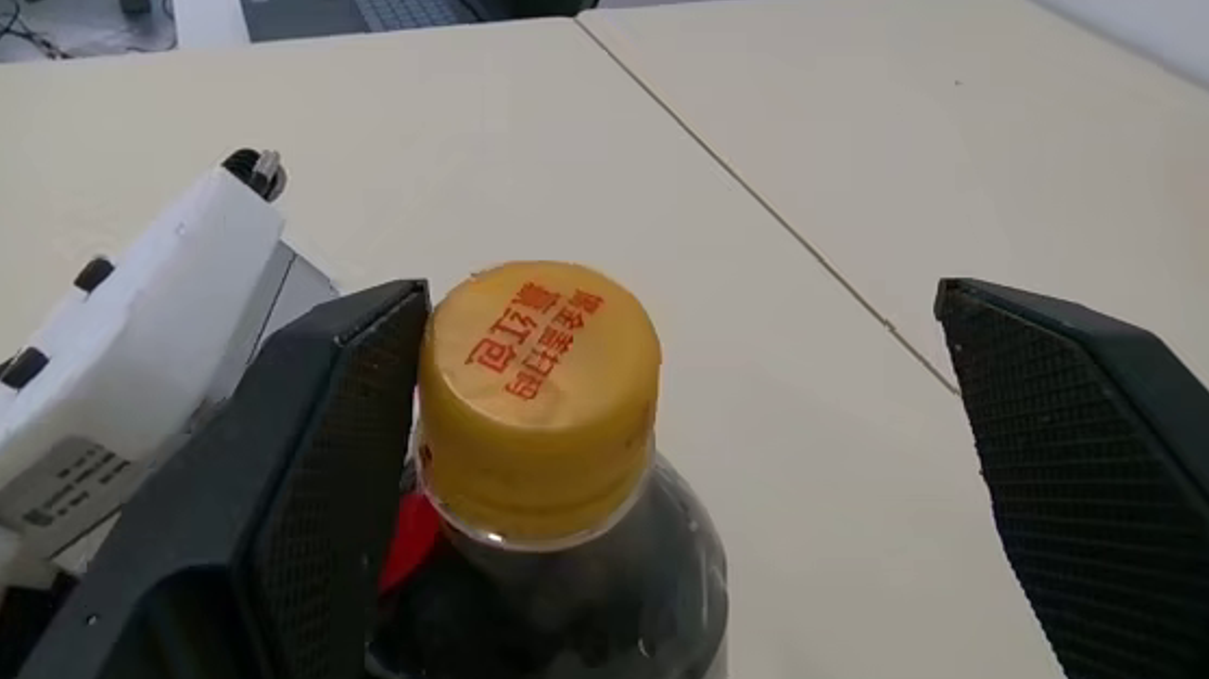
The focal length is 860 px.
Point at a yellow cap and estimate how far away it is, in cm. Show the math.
Pixel: (543, 354)
Endpoints: (539, 263), (539, 541)
Apparent span = 541 − 263 = 278 px
Real span ≈ 3.2 cm
Depth = focal length × real span / apparent span = 860 × 3.2 / 278 = 9.9 cm
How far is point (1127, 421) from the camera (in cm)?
6.8
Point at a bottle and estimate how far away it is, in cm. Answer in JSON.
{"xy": [556, 615], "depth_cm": 10.0}
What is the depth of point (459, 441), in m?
0.089
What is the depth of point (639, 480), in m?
0.097
